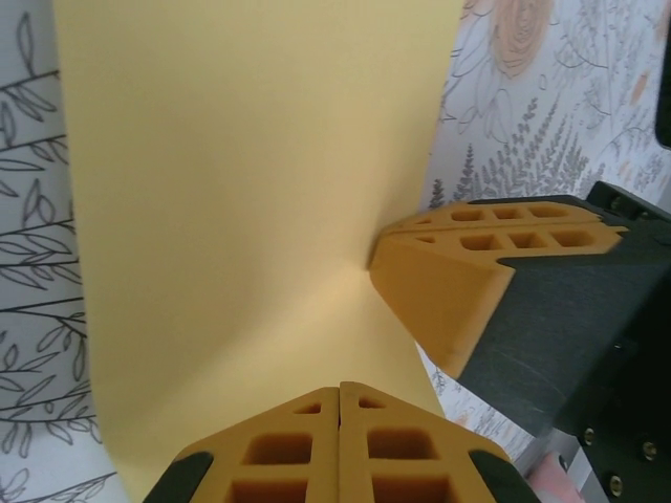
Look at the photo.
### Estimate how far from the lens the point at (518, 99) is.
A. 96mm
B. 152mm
B. 152mm

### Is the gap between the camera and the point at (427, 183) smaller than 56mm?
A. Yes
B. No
B. No

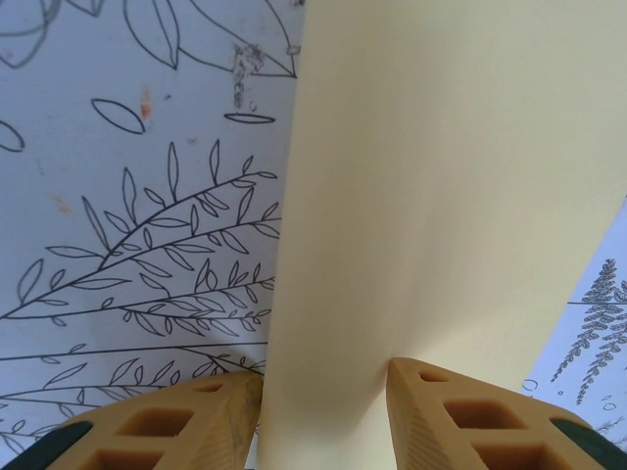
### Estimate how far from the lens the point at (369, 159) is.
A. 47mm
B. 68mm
B. 68mm

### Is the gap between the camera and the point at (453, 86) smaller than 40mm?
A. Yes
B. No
B. No

